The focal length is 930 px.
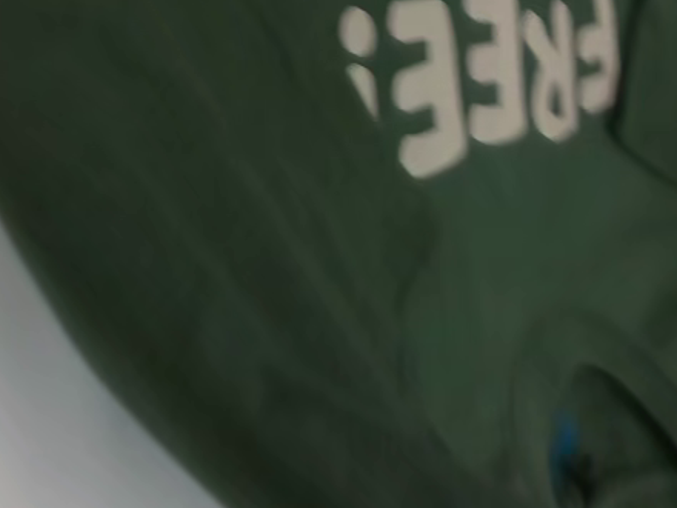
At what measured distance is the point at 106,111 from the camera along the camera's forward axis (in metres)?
0.198

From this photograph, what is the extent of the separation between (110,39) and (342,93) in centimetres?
7.8

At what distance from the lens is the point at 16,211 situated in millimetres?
188

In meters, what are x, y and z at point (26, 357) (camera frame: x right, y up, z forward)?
(-0.064, -0.021, 0.192)

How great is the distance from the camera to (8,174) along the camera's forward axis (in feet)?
0.609

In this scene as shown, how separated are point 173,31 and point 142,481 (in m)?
0.103

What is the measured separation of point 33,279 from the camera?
0.633ft

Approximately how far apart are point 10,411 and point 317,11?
13.1 centimetres

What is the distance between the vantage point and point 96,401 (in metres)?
0.205

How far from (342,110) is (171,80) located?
0.061m

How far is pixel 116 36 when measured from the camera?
0.653 feet

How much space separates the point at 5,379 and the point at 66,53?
0.222 feet

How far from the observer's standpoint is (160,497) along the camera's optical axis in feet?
0.720

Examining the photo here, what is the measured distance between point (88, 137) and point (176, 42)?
33 mm

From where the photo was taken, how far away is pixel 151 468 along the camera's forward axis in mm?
217

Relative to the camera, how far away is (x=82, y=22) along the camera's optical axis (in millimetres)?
193

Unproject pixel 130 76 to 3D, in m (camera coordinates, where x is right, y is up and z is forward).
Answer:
(-0.045, 0.039, 0.202)

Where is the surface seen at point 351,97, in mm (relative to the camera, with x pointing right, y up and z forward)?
(4, 44, 261)
